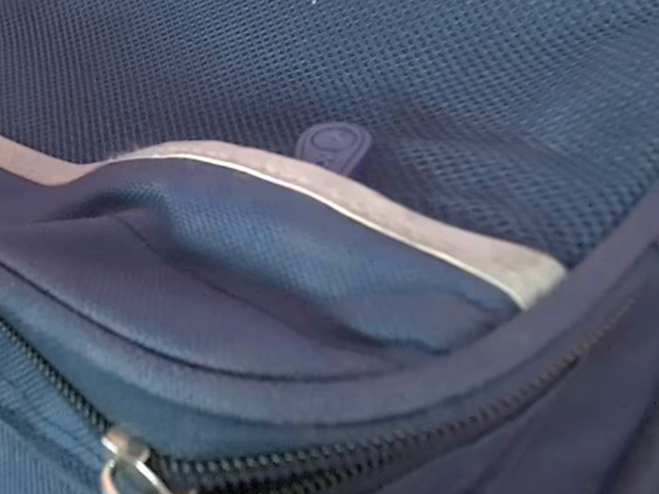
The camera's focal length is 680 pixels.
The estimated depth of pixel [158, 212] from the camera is 4.4 inches.
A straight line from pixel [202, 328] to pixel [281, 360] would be 0.4 inches long.
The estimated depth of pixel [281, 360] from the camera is 3.6 inches.
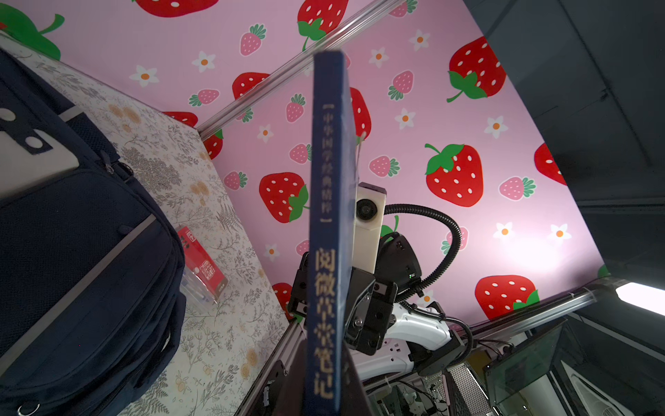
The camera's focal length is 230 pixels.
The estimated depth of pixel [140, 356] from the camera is 10.9 inches.
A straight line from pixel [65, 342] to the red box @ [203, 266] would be 12.0 inches long.
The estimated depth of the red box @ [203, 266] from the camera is 20.7 inches.
